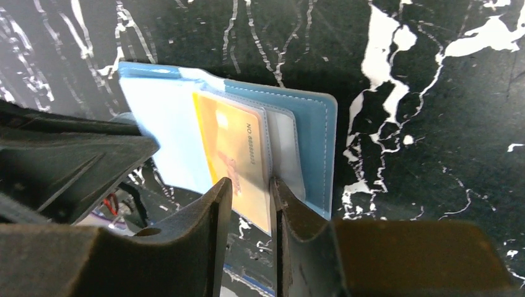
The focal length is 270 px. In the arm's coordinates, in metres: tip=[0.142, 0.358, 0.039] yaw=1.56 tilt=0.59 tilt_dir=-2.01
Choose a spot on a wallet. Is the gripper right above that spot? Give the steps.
Wallet: at (248, 132)
Going straight down, the gripper lands at: (257, 173)
Offset right in the image ≈ -0.005 m
Offset up in the image ≈ 0.025 m
Image right, in the arm's axes = (cos(yaw), sin(yaw)) = (cos(1.56), sin(1.56)) = (0.011, 1.000)
Image up, in the arm's axes = (-sin(yaw), cos(yaw)) = (-1.000, 0.011)
Move = offset right * image right + offset up * image up = -0.005 * (0.011, 1.000) + 0.025 * (-1.000, 0.011) = (-0.025, -0.005) m
Goal = tip + move = (0.142, 0.358) + (-0.025, -0.005) = (0.117, 0.353) m
Distance to move = sqrt((-0.025)^2 + (-0.005)^2) = 0.025 m
Lined up (within 0.02 m)? 0.025 >= 0.02, so no
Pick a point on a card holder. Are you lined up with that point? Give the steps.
Card holder: at (159, 86)
Going straight down, the gripper lands at: (257, 173)
Offset right in the image ≈ -0.073 m
Offset up in the image ≈ 0.035 m
Image right, in the arm's axes = (cos(yaw), sin(yaw)) = (cos(1.56), sin(1.56)) = (0.011, 1.000)
Image up, in the arm's axes = (-sin(yaw), cos(yaw)) = (-1.000, 0.011)
Move = offset right * image right + offset up * image up = -0.073 * (0.011, 1.000) + 0.035 * (-1.000, 0.011) = (-0.036, -0.073) m
Goal = tip + move = (0.142, 0.358) + (-0.036, -0.073) = (0.106, 0.285) m
Distance to move = sqrt((-0.036)^2 + (-0.073)^2) = 0.081 m
Lined up (within 0.02 m)? 0.081 >= 0.02, so no
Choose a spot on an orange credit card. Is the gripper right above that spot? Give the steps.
Orange credit card: at (228, 123)
Going straight down, the gripper lands at: (257, 173)
Offset right in the image ≈ -0.020 m
Offset up in the image ≈ 0.025 m
Image right, in the arm's axes = (cos(yaw), sin(yaw)) = (cos(1.56), sin(1.56)) = (0.011, 1.000)
Image up, in the arm's axes = (-sin(yaw), cos(yaw)) = (-1.000, 0.011)
Move = offset right * image right + offset up * image up = -0.020 * (0.011, 1.000) + 0.025 * (-1.000, 0.011) = (-0.025, -0.020) m
Goal = tip + move = (0.142, 0.358) + (-0.025, -0.020) = (0.117, 0.338) m
Distance to move = sqrt((-0.025)^2 + (-0.020)^2) = 0.032 m
Lined up (within 0.02 m)? 0.032 >= 0.02, so no
